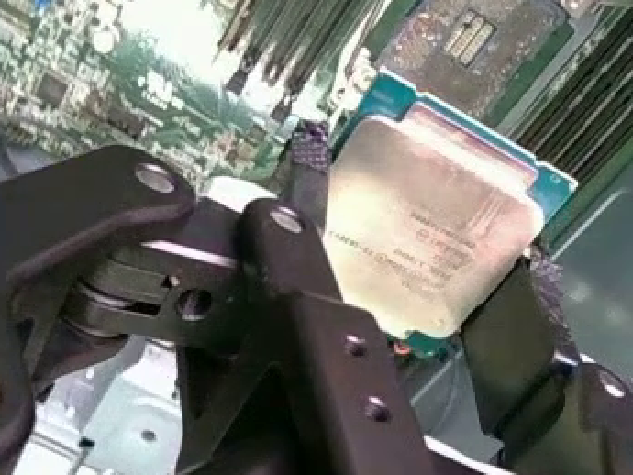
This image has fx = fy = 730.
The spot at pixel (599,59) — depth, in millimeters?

Approx. 286 mm

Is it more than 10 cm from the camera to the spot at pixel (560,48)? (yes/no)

Yes

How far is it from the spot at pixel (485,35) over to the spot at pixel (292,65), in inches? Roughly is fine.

Approx. 3 in

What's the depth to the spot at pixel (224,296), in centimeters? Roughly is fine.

Approx. 11 cm

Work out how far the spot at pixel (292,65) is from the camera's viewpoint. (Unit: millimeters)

Approx. 297 mm

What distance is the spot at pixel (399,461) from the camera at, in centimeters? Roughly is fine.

Approx. 7 cm

